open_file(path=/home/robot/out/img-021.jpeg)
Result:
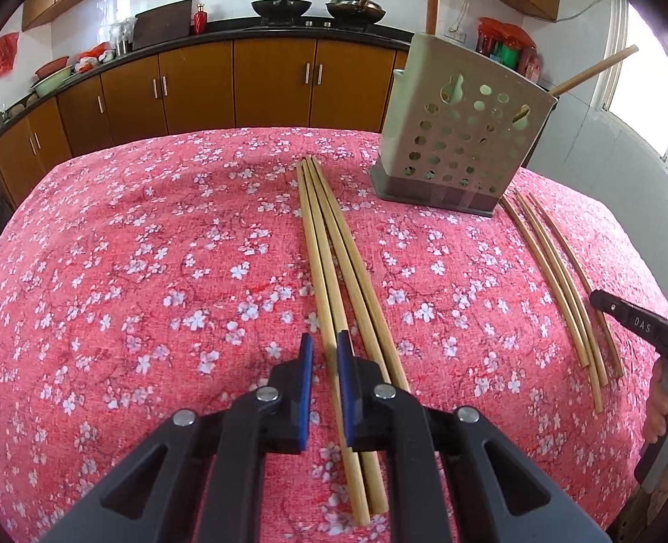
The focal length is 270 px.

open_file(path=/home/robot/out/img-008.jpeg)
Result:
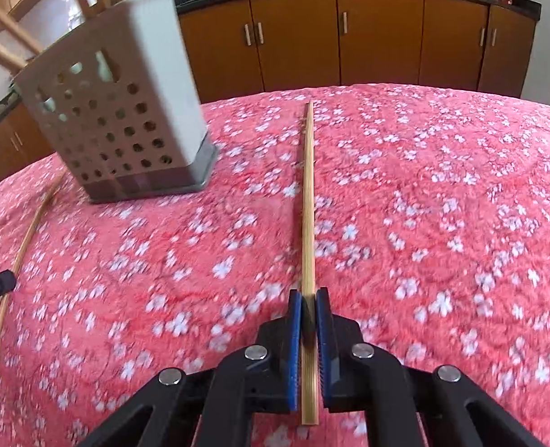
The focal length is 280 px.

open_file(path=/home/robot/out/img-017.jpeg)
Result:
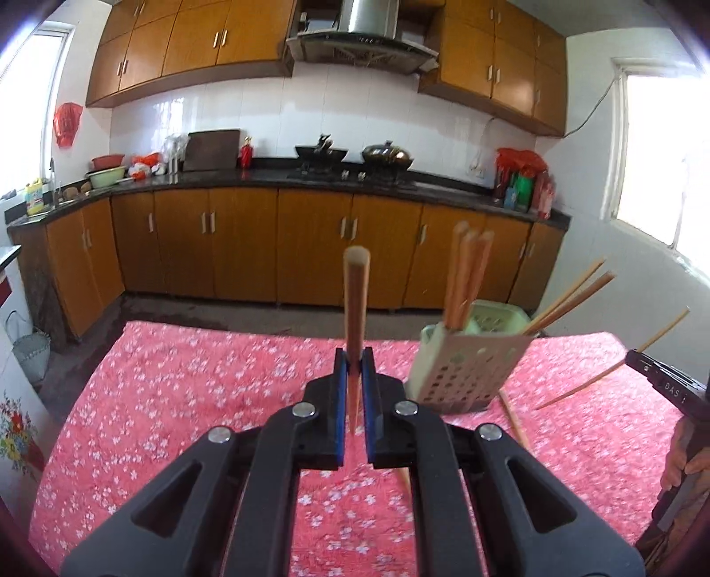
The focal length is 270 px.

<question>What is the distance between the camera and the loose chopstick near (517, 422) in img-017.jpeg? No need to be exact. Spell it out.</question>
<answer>three hundred millimetres</answer>
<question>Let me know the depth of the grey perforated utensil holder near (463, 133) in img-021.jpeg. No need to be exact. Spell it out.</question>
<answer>one hundred sixty-nine millimetres</answer>
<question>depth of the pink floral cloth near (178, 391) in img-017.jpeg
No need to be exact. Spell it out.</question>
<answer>two hundred eighty-two millimetres</answer>
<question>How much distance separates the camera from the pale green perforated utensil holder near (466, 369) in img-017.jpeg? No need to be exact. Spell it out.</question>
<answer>two hundred seventy-eight millimetres</answer>
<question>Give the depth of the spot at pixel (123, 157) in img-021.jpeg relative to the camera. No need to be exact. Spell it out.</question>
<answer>two hundred twenty-nine millimetres</answer>
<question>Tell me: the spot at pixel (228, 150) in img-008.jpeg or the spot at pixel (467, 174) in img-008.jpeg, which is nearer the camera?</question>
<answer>the spot at pixel (467, 174) in img-008.jpeg</answer>
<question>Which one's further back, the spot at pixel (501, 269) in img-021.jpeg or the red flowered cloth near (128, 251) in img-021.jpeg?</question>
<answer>the spot at pixel (501, 269) in img-021.jpeg</answer>
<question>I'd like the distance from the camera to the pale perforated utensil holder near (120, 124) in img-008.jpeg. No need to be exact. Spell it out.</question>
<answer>one hundred fifty-four millimetres</answer>
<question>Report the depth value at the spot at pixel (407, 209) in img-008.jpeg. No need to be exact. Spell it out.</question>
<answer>one hundred fifty-three millimetres</answer>
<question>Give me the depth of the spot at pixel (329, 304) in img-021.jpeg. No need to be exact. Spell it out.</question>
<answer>one hundred forty-four millimetres</answer>
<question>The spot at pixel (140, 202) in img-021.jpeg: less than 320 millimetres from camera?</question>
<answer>yes</answer>
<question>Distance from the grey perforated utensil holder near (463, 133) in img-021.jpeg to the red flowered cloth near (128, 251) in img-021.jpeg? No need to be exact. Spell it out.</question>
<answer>two hundred fifty-eight millimetres</answer>
